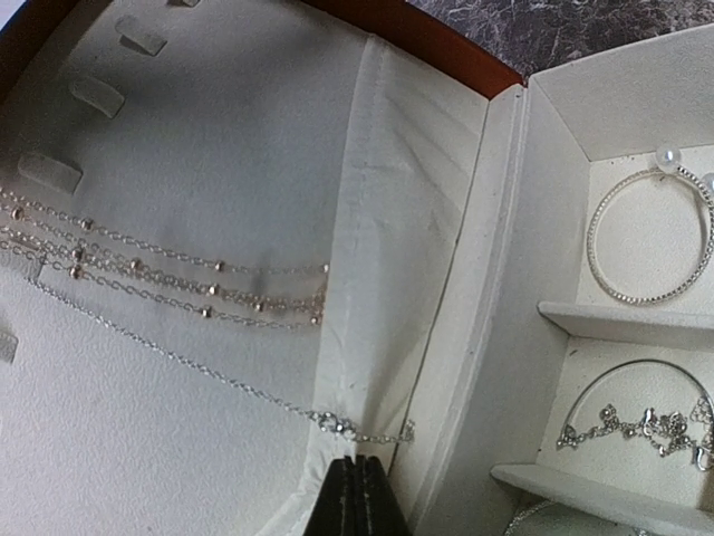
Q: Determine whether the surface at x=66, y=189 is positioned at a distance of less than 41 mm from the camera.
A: Nope.
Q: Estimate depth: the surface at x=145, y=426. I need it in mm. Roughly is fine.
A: 86 mm.
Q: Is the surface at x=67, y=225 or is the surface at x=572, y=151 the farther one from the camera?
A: The surface at x=572, y=151.
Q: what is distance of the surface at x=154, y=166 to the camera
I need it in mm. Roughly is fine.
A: 93 mm.
